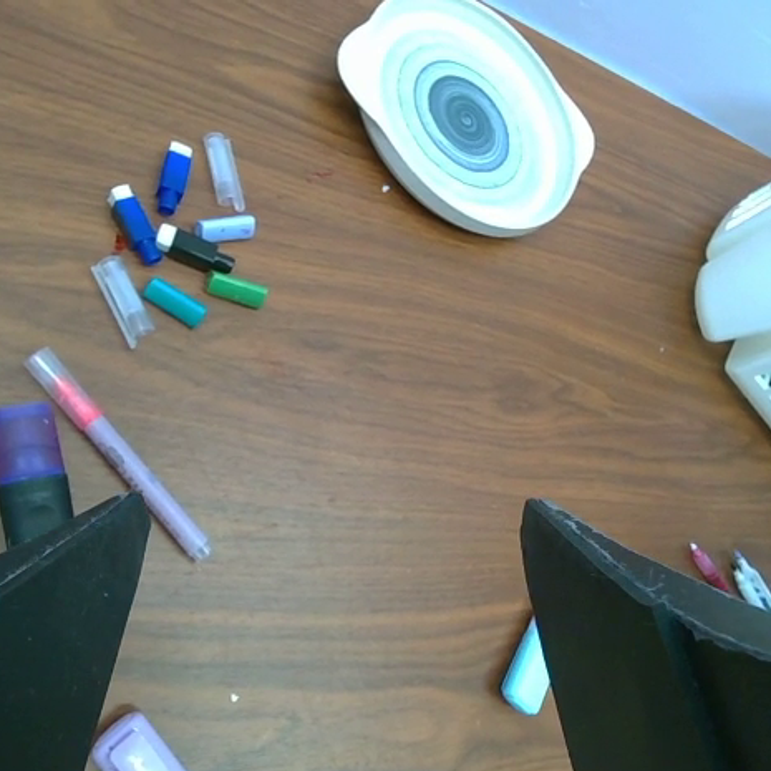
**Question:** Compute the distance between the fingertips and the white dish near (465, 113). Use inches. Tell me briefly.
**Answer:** approx 15.5 inches

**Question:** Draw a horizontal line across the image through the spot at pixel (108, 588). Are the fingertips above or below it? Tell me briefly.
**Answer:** The fingertips appear above the spot at pixel (108, 588) in the image.

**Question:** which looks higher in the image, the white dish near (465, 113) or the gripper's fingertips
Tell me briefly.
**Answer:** The white dish near (465, 113) is higher in the image.

